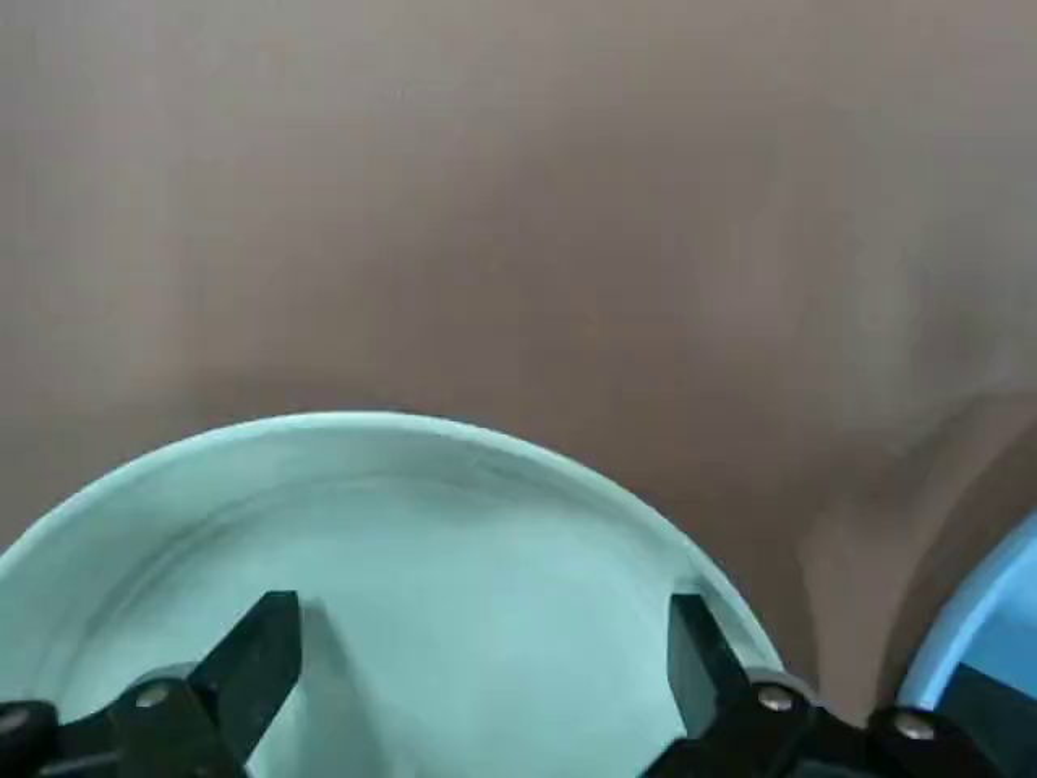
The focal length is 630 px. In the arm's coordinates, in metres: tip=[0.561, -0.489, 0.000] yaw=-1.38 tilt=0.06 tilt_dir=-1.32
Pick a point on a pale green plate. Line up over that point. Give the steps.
Pale green plate: pixel (483, 584)
Where the gripper would land: (488, 601)
Error right in the picture ~ -0.001 m
Error up in the picture ~ 0.006 m
Picture right, in the arm's axes = (cos(yaw), sin(yaw)) = (cos(-1.38), sin(-1.38)) = (0.190, -0.982)
Picture up, in the arm's axes = (-sin(yaw), cos(yaw)) = (0.982, 0.190)
Move = error right * picture right + error up * picture up = -0.001 * (0.190, -0.982) + 0.006 * (0.982, 0.190) = (0.006, 0.002) m
New position = tip + move = (0.561, -0.489) + (0.006, 0.002) = (0.567, -0.487) m
Distance to move = sqrt(0.006**2 + 0.002**2) = 0.006 m
Lined up before the move (within 0.02 m)? 0.006 < 0.02, so yes
